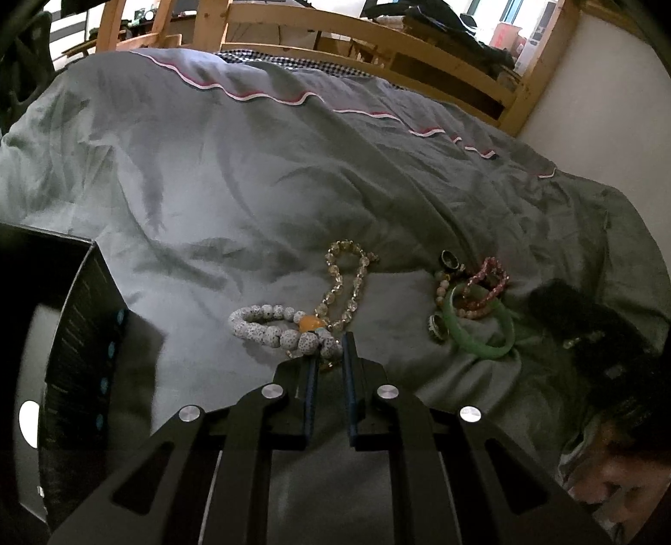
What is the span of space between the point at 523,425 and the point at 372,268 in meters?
0.17

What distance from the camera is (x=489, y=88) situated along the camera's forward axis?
635 mm

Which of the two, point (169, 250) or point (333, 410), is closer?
point (333, 410)

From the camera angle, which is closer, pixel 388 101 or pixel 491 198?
pixel 491 198

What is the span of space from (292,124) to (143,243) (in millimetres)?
200

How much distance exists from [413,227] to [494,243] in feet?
0.34

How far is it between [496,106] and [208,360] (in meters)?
1.12

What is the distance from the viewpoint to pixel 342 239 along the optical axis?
0.655 ft

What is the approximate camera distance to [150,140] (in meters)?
0.17

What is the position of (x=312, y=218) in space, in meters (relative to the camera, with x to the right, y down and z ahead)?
(-0.017, -0.040, 0.197)

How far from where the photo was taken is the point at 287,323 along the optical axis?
14.6 cm

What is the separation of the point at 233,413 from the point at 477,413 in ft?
0.23

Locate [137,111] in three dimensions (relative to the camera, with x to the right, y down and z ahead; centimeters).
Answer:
(-18.8, -15.7, 16.6)

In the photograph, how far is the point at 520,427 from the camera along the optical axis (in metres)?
0.13

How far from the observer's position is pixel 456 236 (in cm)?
23.0

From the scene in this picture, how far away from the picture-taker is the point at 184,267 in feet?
0.50

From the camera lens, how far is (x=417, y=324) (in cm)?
17.5

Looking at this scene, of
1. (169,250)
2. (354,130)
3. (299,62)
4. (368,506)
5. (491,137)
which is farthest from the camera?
(299,62)

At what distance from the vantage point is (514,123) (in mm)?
725

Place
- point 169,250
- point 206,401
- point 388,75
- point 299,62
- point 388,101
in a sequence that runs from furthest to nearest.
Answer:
point 388,75
point 299,62
point 388,101
point 169,250
point 206,401

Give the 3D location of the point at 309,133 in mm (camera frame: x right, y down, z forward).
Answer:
(-27, -146, 251)

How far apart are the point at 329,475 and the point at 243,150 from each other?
25.0cm

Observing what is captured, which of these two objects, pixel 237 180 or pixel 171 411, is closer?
pixel 171 411
